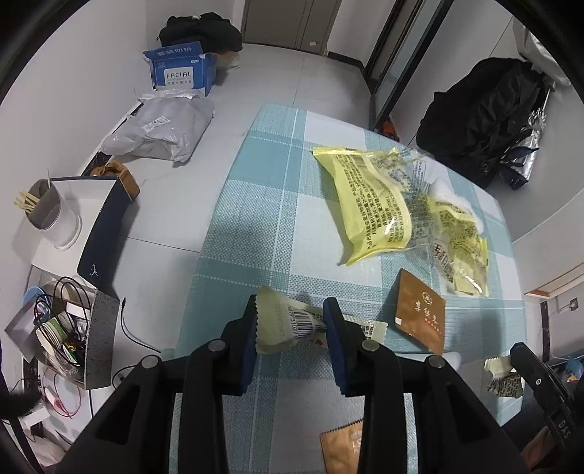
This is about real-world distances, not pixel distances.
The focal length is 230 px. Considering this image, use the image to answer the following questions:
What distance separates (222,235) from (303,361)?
10.1cm

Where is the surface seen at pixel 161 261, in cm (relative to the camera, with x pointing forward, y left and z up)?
(54.5, 35.7, -3.5)

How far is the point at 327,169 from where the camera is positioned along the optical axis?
0.623ft

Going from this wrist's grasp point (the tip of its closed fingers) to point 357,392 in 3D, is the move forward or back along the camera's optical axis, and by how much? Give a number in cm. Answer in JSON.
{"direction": "back", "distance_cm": 6.6}

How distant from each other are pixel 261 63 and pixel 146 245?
151.2cm

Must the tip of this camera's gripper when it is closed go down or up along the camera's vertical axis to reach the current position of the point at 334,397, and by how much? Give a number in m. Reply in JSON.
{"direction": "down", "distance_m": 0.064}

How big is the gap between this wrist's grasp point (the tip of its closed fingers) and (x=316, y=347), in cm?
3.4

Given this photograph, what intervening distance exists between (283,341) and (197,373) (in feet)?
0.19

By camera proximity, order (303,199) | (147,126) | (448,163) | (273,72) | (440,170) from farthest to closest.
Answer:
(273,72) > (147,126) > (448,163) > (440,170) > (303,199)

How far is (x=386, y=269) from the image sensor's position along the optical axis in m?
0.17

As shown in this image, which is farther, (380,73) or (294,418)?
(380,73)

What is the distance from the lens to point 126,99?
59.6cm

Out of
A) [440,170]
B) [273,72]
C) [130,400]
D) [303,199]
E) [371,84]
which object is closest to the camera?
[130,400]

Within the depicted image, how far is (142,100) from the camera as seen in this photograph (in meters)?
0.68

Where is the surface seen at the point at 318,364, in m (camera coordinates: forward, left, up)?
(0.132, -0.018, -0.075)

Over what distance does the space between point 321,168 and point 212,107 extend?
0.86 m

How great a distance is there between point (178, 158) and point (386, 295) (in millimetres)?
723

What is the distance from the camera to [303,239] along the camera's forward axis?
166 mm

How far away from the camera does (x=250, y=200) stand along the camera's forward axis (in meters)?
0.17

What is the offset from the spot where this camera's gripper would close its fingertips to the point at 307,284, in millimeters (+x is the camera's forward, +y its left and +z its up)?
(22, -11, 10)

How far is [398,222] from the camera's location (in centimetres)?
14.5

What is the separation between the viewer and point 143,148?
23.52 inches

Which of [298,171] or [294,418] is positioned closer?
[294,418]

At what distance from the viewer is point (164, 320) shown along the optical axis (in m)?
0.48

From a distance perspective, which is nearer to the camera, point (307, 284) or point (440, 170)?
point (307, 284)

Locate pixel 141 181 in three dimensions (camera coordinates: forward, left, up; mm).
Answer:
(626, 517, 231)

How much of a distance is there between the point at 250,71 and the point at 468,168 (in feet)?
4.62
